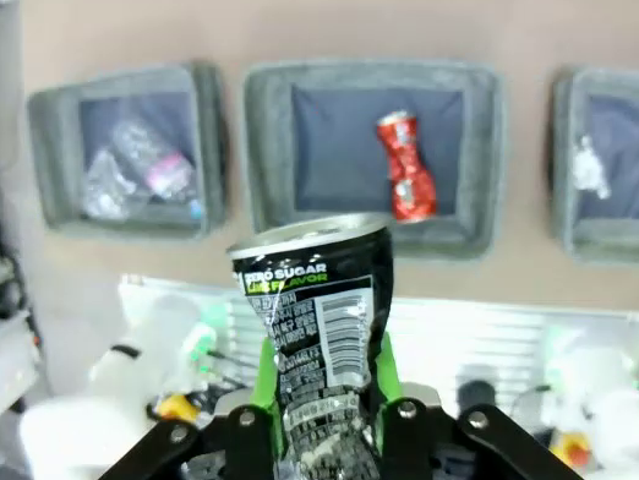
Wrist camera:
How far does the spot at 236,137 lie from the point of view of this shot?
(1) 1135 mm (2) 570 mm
(2) 570 mm
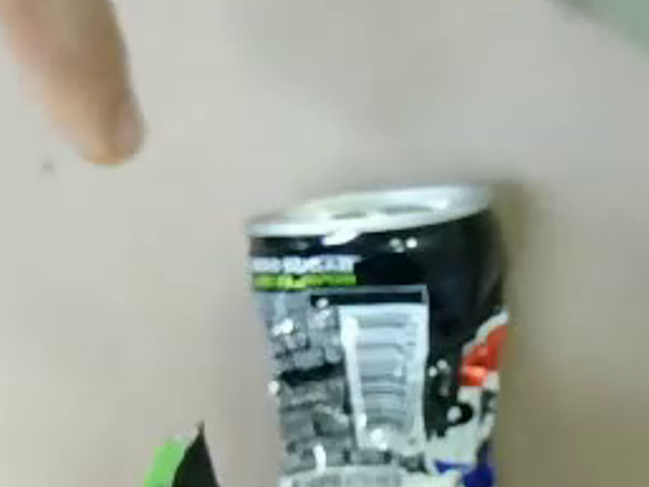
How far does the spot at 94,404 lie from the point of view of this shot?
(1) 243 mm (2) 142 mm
(1) 243 mm
